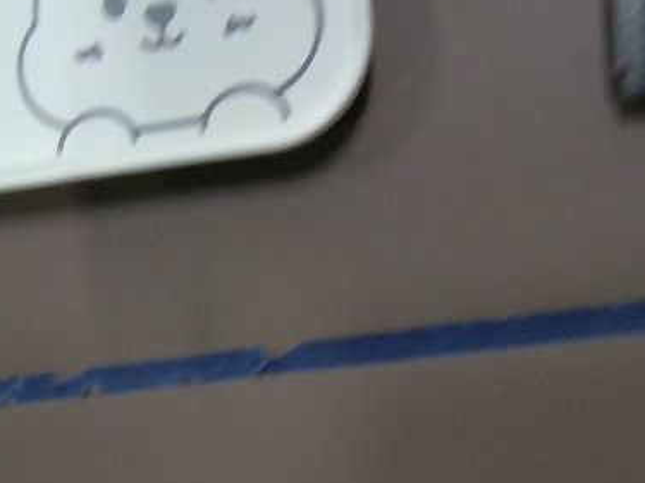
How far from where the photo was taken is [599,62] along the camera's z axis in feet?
0.775

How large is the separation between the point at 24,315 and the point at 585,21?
0.695 feet

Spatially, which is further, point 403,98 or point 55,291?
point 55,291

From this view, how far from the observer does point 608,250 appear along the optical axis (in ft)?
0.769

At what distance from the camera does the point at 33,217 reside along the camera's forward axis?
28.7 centimetres

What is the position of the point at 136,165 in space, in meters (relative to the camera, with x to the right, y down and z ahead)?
(-0.062, -0.025, 0.271)

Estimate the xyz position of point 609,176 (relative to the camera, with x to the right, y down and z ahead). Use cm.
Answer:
(8.6, -2.0, 23.5)

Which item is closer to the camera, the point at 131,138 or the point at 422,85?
the point at 422,85

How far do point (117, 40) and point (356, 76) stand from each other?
8.5 centimetres

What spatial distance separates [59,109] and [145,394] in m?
0.103

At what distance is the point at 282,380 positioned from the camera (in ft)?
0.855

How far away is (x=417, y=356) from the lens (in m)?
0.250

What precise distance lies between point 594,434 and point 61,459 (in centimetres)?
18.1

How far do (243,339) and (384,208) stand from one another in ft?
0.210

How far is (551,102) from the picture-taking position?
24.0 cm

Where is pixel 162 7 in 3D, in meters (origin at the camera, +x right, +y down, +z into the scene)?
(-0.053, -0.078, 0.273)

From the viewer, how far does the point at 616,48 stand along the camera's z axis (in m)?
0.233

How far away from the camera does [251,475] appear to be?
262mm

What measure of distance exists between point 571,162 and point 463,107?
0.123ft

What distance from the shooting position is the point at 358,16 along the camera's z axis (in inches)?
9.99

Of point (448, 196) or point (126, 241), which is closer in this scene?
point (448, 196)
